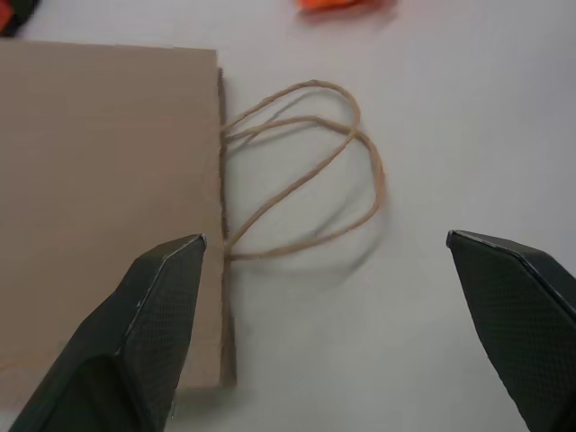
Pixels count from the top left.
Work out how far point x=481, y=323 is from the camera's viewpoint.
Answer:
~8.2 cm
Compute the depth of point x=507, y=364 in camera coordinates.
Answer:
~7.3 cm
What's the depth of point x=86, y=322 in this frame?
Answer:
~6.1 cm
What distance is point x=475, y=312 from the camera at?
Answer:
~8.6 cm
